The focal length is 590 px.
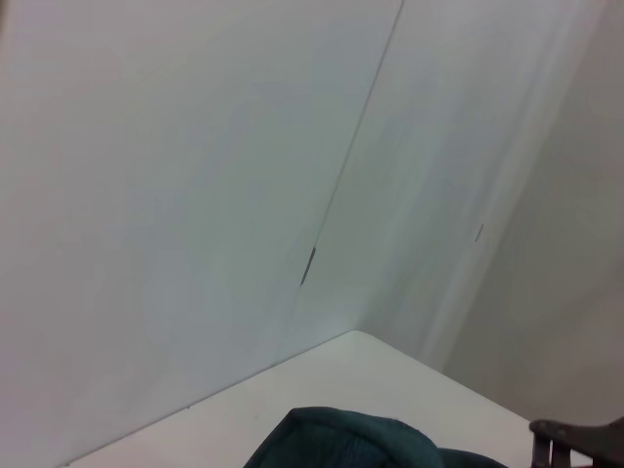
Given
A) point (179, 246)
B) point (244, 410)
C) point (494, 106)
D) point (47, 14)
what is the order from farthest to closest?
point (494, 106) > point (244, 410) > point (179, 246) > point (47, 14)

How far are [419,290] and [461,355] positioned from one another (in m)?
0.606

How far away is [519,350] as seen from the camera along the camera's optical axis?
1.469 metres

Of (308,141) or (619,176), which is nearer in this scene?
(308,141)

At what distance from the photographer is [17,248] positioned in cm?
30.0

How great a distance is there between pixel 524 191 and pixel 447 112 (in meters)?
0.773

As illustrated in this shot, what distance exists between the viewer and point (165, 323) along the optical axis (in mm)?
439

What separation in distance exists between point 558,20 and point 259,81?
30.61 inches

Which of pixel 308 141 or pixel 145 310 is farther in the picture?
pixel 308 141

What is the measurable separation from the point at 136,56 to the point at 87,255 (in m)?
0.116

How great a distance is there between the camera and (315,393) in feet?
2.101

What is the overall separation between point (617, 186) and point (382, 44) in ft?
3.366

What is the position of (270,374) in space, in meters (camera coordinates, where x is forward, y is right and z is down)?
(0.639, -0.037, 0.149)

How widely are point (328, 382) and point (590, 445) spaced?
371 mm

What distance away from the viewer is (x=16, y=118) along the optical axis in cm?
26.8

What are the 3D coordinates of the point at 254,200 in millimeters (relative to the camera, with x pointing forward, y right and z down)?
(462, -39, -29)

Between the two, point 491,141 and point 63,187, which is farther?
point 491,141

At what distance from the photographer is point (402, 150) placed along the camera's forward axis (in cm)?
66.7

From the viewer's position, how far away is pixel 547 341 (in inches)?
56.52

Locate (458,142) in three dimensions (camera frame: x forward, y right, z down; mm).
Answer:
(821, 211, -130)

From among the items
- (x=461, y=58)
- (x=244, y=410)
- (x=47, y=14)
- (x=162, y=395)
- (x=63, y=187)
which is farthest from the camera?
(x=461, y=58)

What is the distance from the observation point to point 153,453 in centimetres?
46.9

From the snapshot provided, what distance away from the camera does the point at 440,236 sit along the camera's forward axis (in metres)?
0.962
